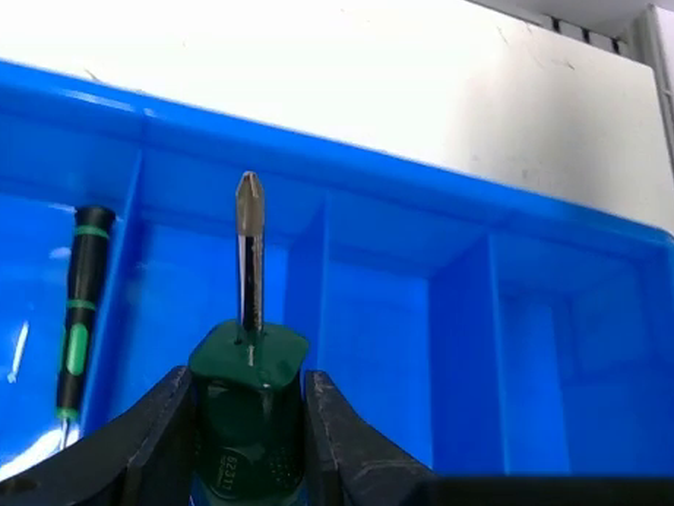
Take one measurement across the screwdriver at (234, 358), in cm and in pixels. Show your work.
True span: about 2.6 cm
Edges: (190, 358), (303, 360)
Span in pixels = sqrt((303 - 190)^2 + (360 - 358)^2) = 113 px
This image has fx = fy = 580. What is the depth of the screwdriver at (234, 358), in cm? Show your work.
Distance = focal length * true span / span in pixels = 580 * 2.6 / 113 = 13.3 cm
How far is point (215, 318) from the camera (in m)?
0.281
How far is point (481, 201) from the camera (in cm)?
24.7
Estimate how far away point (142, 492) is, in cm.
8.3
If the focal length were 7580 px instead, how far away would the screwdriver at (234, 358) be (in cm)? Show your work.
Distance = focal length * true span / span in pixels = 7580 * 2.6 / 113 = 174.4 cm
